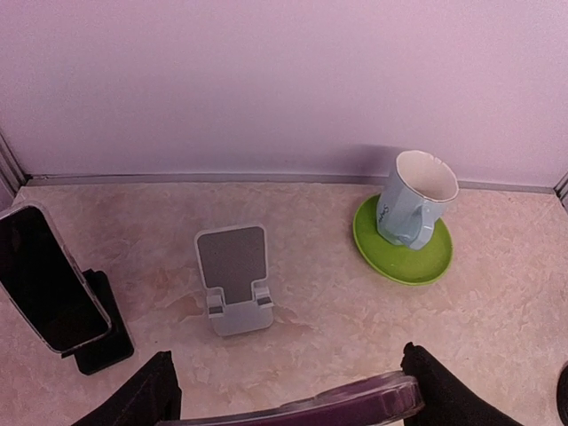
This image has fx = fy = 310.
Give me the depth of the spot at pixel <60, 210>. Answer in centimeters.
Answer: approximately 38.9 cm
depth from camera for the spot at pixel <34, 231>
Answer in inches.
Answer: approximately 7.5 in
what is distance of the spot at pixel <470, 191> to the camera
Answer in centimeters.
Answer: approximately 50.3 cm
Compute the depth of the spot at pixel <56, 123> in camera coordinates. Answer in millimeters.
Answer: approximately 369 mm
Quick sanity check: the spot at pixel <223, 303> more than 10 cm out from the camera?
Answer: yes
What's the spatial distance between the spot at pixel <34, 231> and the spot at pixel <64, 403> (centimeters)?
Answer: approximately 20.2 cm
